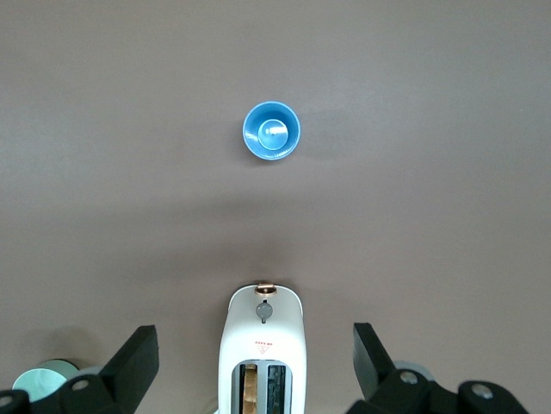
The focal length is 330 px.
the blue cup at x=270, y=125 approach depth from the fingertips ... 422 mm
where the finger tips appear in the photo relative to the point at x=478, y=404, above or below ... Above
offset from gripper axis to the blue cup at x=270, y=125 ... Right: 3 mm, then up: 152 mm
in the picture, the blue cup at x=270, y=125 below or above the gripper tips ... Above
